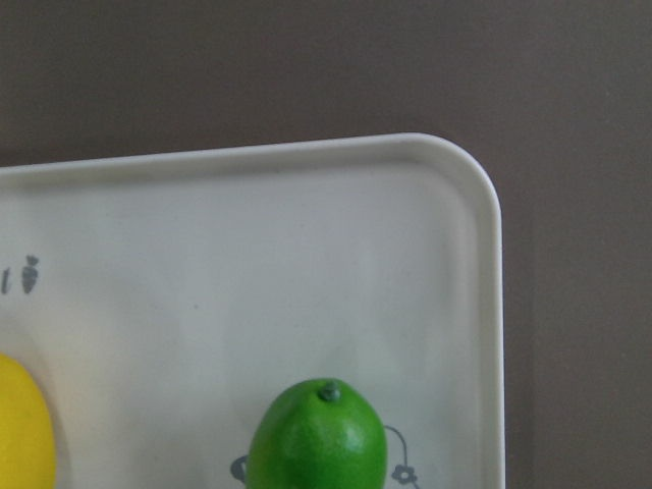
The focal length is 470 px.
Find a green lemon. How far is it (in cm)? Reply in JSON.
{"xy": [317, 440], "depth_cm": 15.9}
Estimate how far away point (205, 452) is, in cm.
21.1
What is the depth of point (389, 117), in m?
0.18
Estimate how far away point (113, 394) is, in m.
0.21
